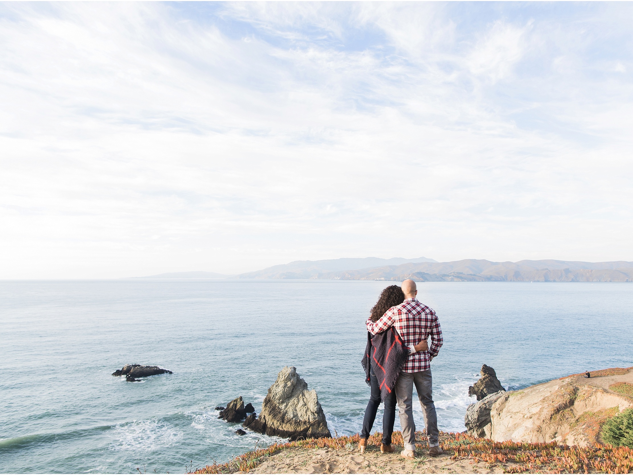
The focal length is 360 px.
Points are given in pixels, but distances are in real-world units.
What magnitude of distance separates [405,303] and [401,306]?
0.08 m

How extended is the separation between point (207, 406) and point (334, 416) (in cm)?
956

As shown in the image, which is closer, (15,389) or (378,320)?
(378,320)

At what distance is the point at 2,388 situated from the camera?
30960 millimetres

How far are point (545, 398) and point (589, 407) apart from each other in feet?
5.00

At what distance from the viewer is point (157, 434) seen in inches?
873

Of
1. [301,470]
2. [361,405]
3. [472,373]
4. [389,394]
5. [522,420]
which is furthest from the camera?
[472,373]

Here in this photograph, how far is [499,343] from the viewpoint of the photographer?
50066 mm

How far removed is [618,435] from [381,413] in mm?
17433

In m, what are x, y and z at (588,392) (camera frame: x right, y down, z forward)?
(11.17, 6.45, 14.79)

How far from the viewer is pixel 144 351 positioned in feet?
146

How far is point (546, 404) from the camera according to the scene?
1494 cm

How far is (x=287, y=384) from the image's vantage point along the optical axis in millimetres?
23366

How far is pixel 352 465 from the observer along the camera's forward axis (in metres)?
7.21

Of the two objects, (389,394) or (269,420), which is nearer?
(389,394)

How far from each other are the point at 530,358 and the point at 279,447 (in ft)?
137

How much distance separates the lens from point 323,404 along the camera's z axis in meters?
26.6

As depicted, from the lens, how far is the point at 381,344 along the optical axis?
6.66 m

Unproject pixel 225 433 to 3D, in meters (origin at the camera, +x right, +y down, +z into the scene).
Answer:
(-5.67, 12.32, 22.34)

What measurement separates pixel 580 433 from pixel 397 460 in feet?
30.6

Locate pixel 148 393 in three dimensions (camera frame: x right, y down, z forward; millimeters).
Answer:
(-13733, 12950, 29393)

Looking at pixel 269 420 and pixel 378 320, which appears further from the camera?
pixel 269 420

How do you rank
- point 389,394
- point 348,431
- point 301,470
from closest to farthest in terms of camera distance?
point 389,394
point 301,470
point 348,431
